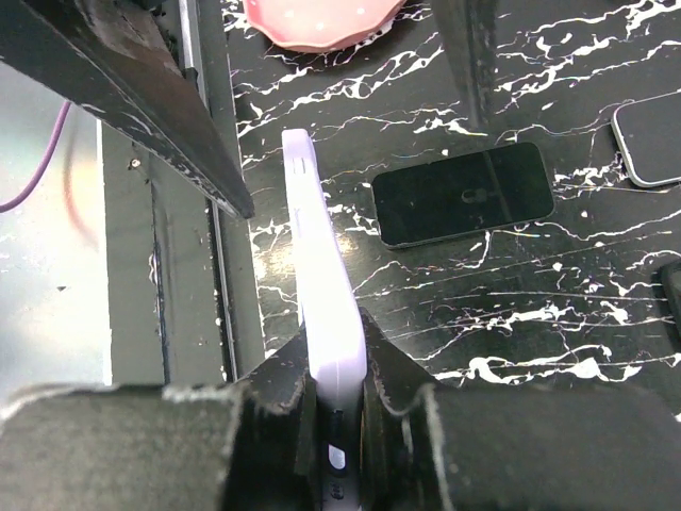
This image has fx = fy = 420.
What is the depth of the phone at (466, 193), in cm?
34.7
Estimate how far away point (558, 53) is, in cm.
36.9
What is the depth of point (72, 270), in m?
0.443
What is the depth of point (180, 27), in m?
0.476
